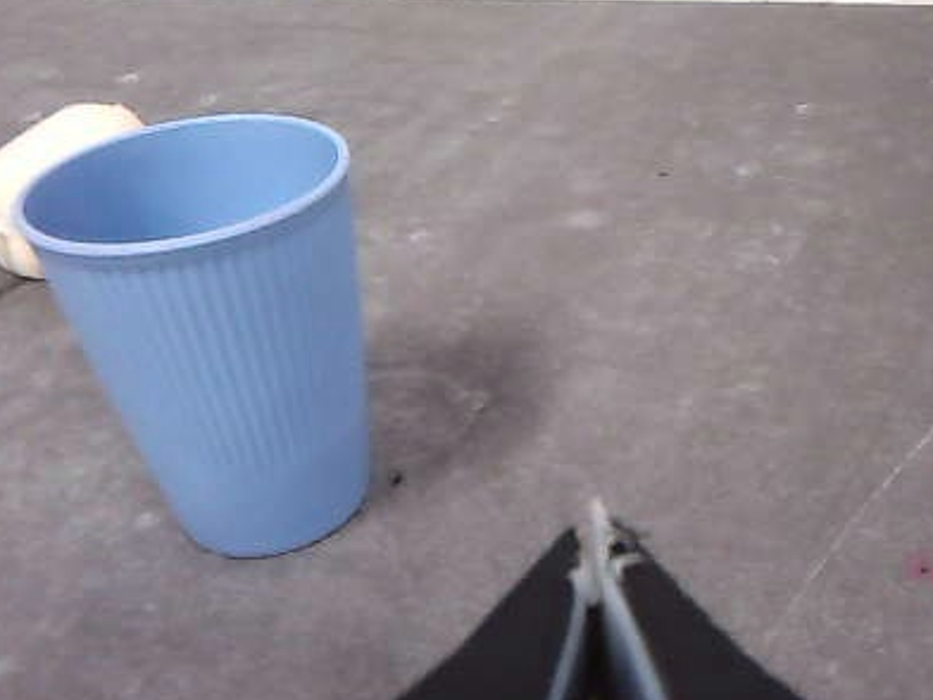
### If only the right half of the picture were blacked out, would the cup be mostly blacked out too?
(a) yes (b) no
b

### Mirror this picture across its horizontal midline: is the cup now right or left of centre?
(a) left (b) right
a

